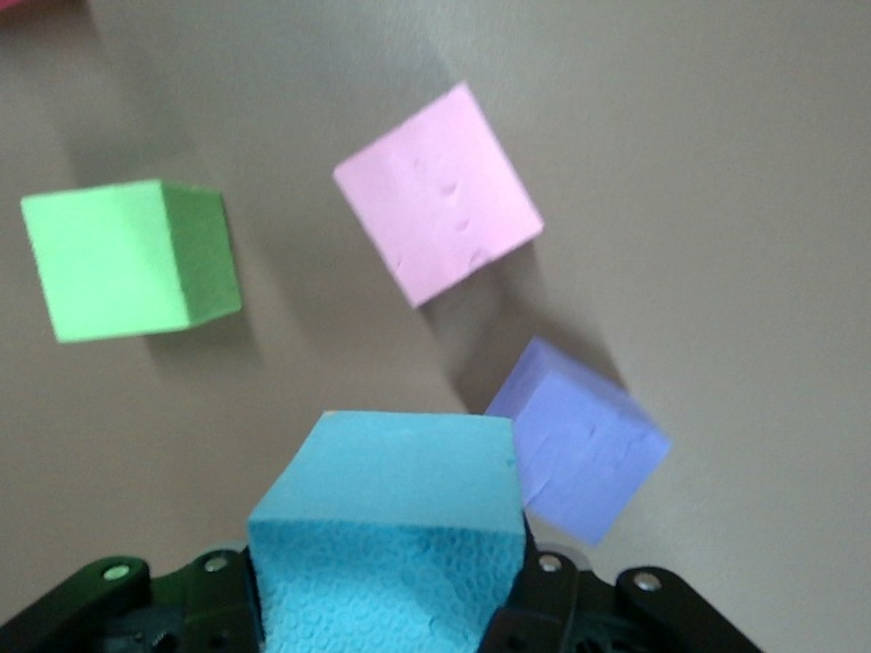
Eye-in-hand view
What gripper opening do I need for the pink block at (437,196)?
roughly 6.0 cm
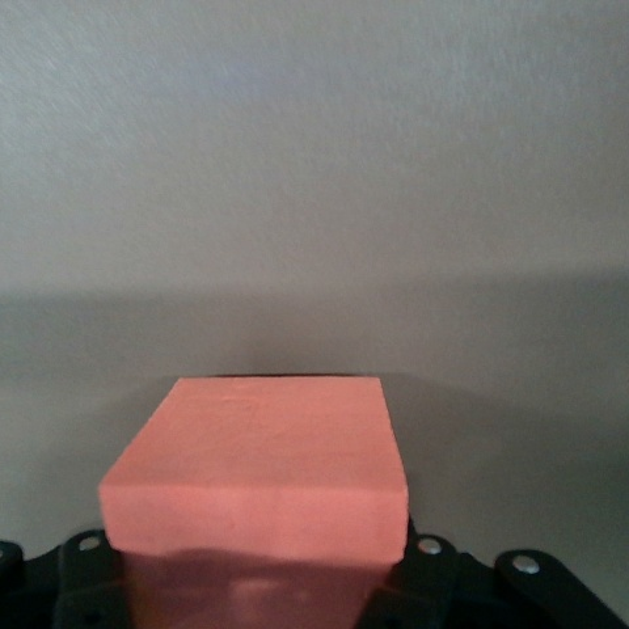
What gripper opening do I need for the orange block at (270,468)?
roughly 6.4 cm
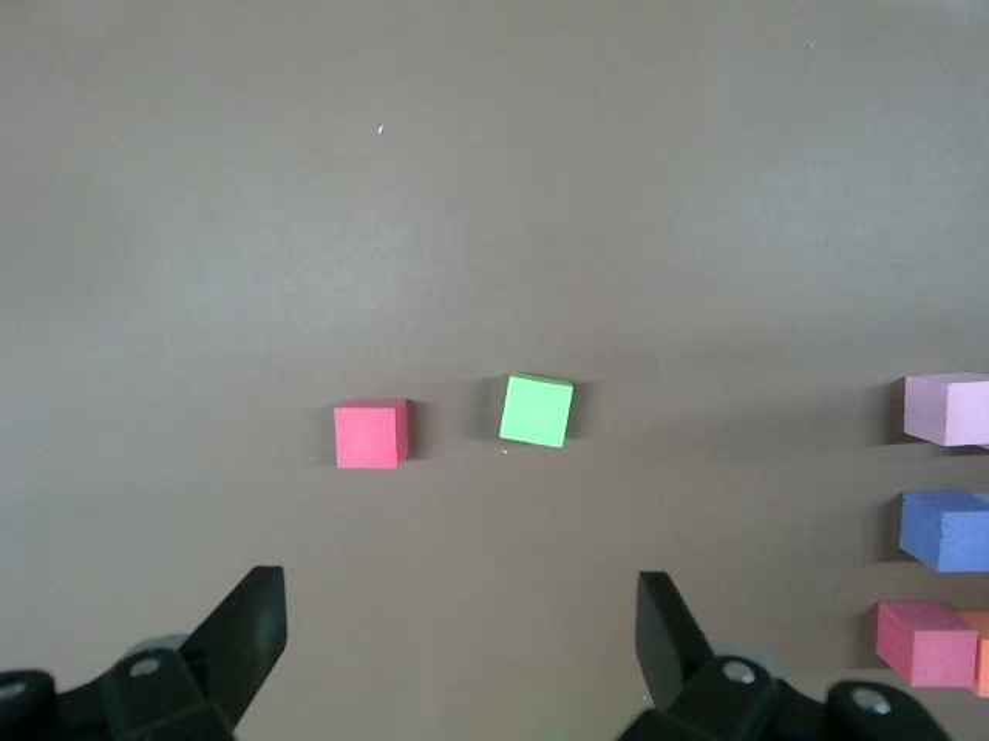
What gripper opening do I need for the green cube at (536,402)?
roughly 5.9 cm
